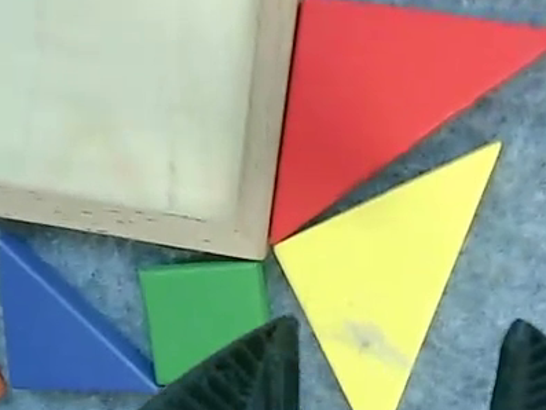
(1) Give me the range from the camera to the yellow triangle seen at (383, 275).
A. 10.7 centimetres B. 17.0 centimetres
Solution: B. 17.0 centimetres
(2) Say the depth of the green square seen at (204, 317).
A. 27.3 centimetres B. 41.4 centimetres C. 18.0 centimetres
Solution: C. 18.0 centimetres
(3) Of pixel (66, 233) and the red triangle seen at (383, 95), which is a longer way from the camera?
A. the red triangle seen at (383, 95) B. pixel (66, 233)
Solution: B. pixel (66, 233)
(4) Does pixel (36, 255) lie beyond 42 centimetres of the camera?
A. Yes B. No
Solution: B. No
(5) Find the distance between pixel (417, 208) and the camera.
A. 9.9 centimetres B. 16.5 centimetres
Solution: B. 16.5 centimetres
